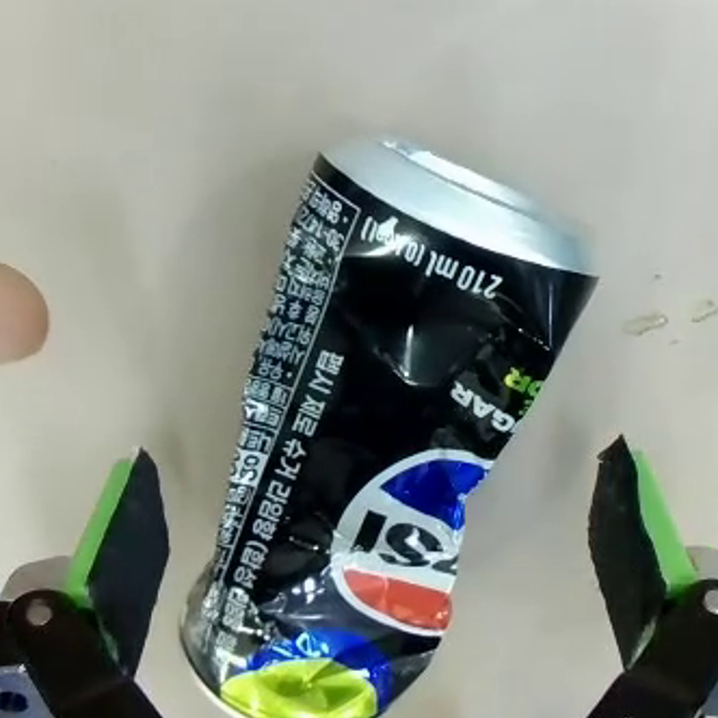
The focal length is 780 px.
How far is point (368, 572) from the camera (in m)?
0.127
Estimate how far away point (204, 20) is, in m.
0.150
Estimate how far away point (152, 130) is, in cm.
15.6
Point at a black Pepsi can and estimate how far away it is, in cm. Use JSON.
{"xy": [396, 431], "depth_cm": 12.1}
